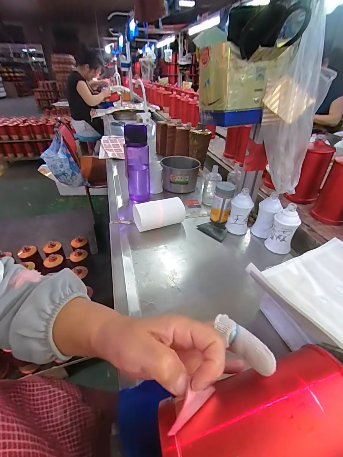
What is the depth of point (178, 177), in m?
0.743
